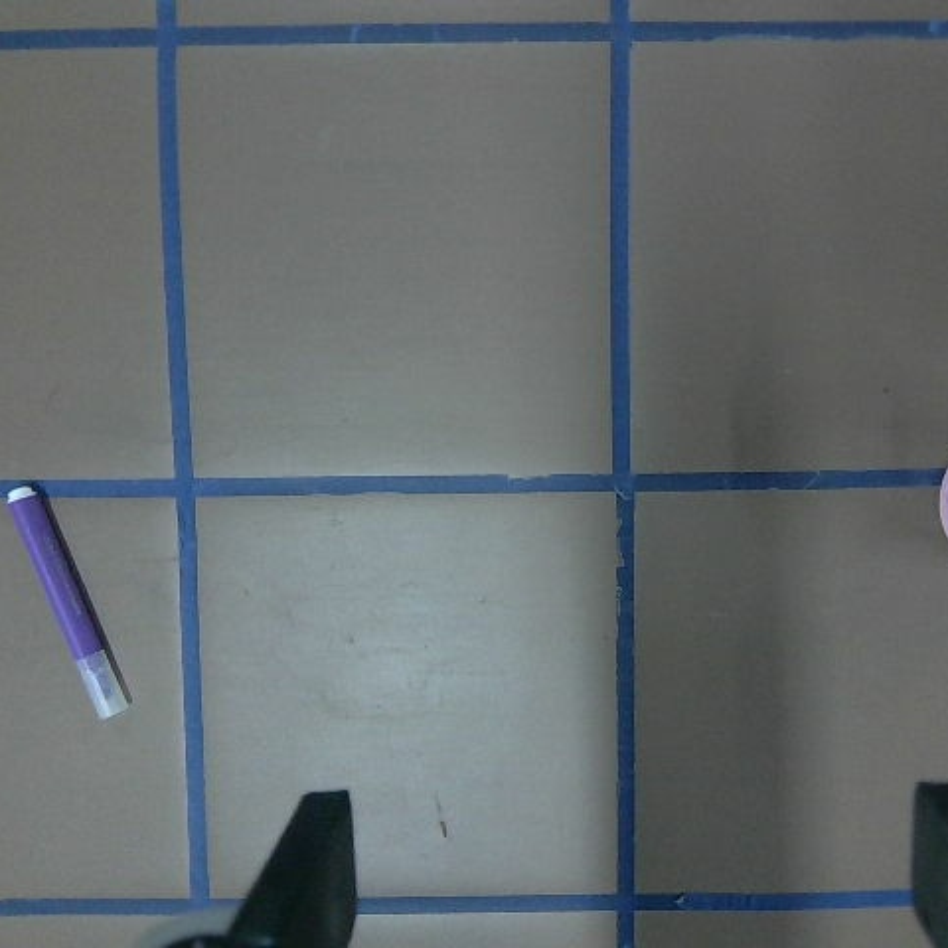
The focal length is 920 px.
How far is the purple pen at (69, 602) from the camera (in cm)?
50.9
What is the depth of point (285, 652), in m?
0.510
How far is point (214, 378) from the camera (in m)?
0.499
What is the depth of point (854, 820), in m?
0.519
